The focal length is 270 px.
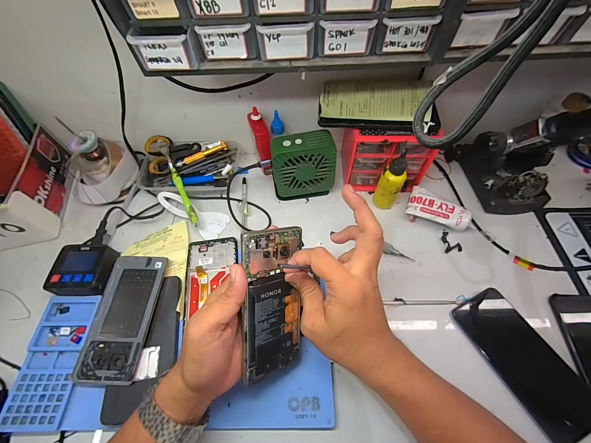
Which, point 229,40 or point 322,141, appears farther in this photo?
point 322,141

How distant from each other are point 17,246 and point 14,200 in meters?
0.096

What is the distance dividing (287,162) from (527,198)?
1.273 feet

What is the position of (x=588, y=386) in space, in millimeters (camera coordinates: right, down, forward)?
(339, 190, 307)

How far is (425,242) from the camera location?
0.418m

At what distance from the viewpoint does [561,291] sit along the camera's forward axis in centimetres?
37.4

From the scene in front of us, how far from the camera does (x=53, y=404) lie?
313 mm

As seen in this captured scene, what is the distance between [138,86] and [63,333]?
36.6 cm

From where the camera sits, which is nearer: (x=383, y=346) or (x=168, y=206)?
(x=383, y=346)

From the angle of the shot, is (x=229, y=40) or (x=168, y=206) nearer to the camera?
(x=229, y=40)

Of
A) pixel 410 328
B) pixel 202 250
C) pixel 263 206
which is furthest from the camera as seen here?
pixel 263 206

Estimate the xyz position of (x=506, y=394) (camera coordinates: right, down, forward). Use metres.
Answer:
(0.248, 0.203, 0.312)

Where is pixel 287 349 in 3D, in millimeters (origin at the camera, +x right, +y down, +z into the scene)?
(-9, 146, 303)

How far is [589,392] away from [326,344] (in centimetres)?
32.5

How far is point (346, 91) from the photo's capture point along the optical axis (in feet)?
1.271

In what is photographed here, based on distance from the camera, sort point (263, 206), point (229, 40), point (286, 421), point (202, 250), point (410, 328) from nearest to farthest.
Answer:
point (229, 40), point (286, 421), point (410, 328), point (202, 250), point (263, 206)

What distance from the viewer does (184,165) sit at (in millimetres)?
474

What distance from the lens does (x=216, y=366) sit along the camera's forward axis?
230 millimetres

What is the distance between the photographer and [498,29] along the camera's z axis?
0.801 feet

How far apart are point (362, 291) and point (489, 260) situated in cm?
28.1

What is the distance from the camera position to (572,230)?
0.421 m

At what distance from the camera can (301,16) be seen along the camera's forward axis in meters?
0.232

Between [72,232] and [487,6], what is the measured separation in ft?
2.014
